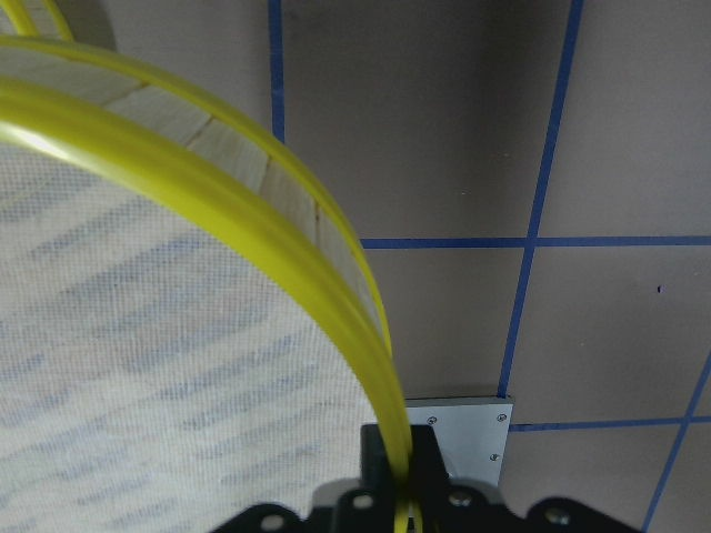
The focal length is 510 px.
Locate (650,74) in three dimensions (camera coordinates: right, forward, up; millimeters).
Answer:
(242, 430, 159)

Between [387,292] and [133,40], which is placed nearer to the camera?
[133,40]

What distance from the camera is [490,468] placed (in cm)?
61.7

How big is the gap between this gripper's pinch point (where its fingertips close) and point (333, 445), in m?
0.026

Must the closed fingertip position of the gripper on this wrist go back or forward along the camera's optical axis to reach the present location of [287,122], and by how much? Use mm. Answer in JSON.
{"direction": "forward", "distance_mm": 265}

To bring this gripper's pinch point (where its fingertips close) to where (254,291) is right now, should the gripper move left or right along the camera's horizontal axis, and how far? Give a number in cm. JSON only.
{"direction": "left", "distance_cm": 4.2}

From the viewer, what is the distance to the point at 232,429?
0.569 ft

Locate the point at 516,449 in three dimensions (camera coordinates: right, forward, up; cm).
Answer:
(18.5, 61.6, -22.4)

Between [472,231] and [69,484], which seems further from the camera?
[472,231]

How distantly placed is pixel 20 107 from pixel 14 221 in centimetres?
6.3

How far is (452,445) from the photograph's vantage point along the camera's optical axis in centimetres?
59.5

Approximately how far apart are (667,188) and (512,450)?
1.122 ft

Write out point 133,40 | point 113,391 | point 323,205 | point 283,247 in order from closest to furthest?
point 283,247
point 323,205
point 113,391
point 133,40

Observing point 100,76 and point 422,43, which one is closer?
point 100,76

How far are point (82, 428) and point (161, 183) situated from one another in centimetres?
11.7

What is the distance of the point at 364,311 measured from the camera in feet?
0.401

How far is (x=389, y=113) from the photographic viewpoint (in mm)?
428

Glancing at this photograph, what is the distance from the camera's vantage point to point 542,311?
530 mm

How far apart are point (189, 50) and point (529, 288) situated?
1.232 feet

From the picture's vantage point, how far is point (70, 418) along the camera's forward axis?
0.555 ft

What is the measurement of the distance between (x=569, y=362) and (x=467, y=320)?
134 millimetres

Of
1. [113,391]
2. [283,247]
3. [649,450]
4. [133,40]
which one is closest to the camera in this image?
[283,247]

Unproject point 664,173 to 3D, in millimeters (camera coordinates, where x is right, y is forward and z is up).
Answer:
(278, 471, 82)

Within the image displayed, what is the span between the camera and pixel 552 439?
61.3cm

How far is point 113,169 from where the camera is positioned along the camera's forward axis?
9.4 centimetres

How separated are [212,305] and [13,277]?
0.057 metres

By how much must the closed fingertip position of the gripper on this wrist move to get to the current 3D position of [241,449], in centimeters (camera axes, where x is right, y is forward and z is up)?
(-5.2, 1.8, -0.4)
